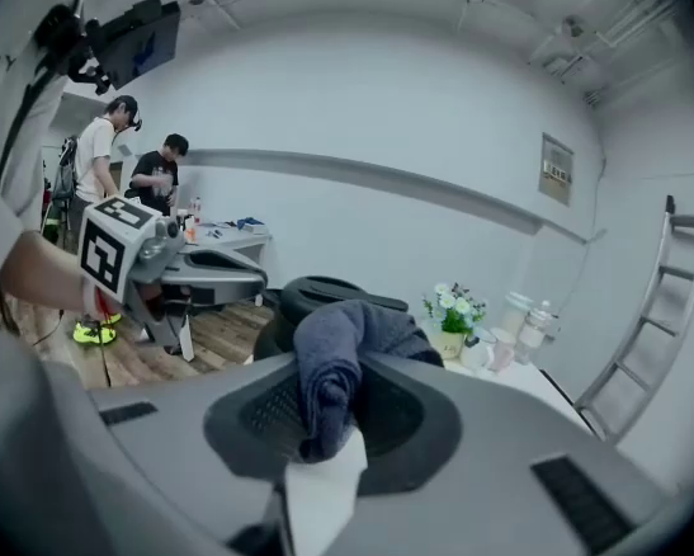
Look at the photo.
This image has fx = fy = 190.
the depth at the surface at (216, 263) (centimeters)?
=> 19.3 centimeters
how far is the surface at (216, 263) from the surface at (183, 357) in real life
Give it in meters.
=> 1.387 meters
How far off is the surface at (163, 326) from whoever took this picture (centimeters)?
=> 15.4 centimeters
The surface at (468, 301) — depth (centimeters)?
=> 47.8 centimeters
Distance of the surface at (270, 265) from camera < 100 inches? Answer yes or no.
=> yes
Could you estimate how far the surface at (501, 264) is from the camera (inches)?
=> 57.9 inches
